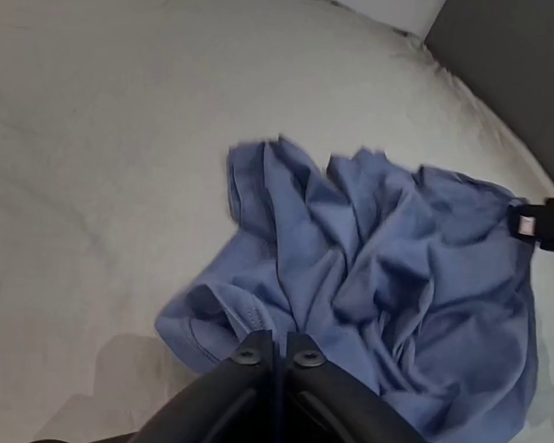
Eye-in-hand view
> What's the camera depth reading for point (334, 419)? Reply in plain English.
About 67 millimetres.
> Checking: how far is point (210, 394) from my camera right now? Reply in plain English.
Its depth is about 73 millimetres.
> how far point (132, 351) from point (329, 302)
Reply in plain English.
I get 131 millimetres.
